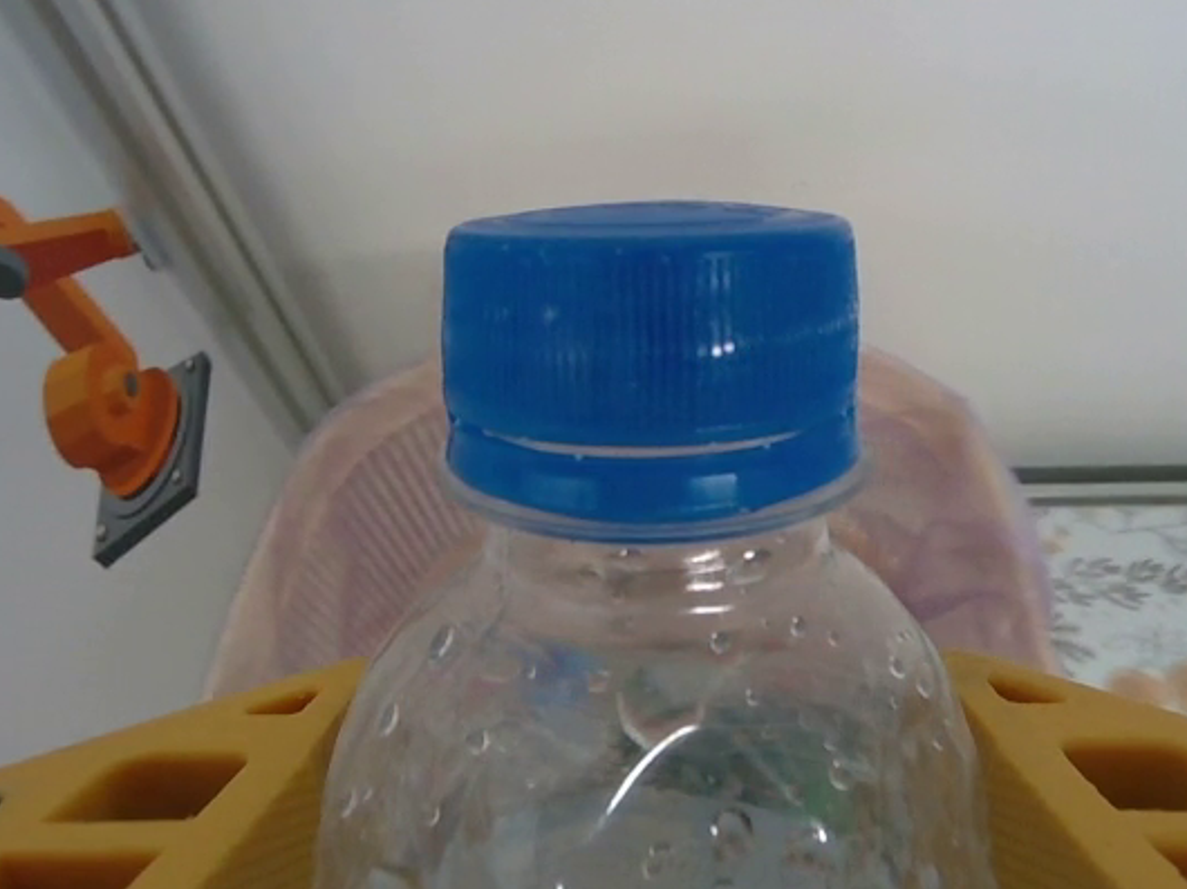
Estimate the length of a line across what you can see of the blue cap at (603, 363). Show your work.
Physical size: about 3.5 cm
Edge pixels: (444, 363), (856, 363)
Apparent size = 856 - 444 = 412 px
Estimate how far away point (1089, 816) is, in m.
0.060
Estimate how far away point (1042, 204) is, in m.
0.479
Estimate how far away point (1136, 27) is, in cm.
40.1
